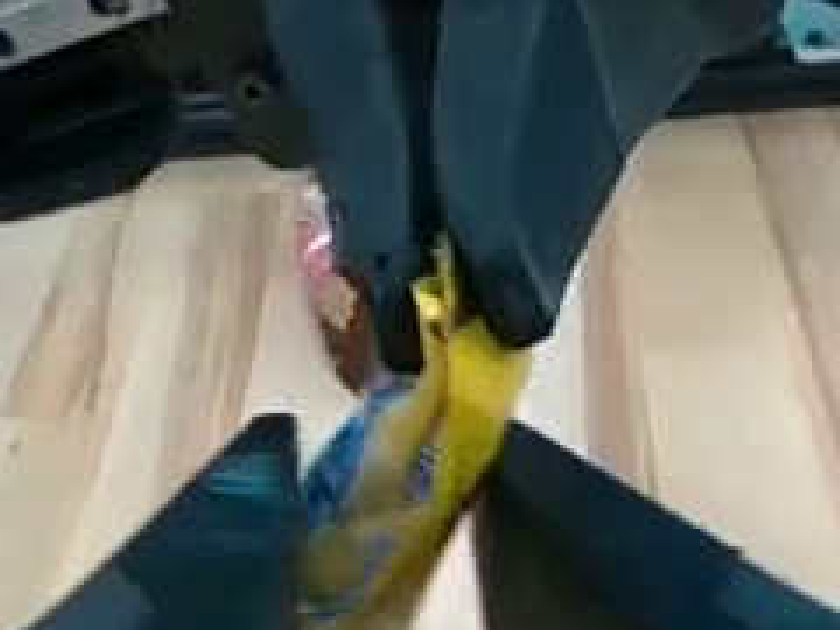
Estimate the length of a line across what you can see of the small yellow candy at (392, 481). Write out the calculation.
True size ≈ 1.2 cm
Edge pixels: (327, 448), (461, 516)
Size in the image = √((461 - 327)² + (516 - 448)²) = 150 px
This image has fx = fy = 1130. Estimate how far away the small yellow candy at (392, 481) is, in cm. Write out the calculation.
Distance from the camera = focal length · true size / size in the image = 1130 · 1.2 / 150 = 9.0 cm
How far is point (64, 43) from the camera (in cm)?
17.9
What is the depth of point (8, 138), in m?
0.189
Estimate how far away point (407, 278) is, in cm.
9.0
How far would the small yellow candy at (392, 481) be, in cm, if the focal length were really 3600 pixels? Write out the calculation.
Distance from the camera = focal length · true size / size in the image = 3600 · 1.2 / 150 = 28.8 cm
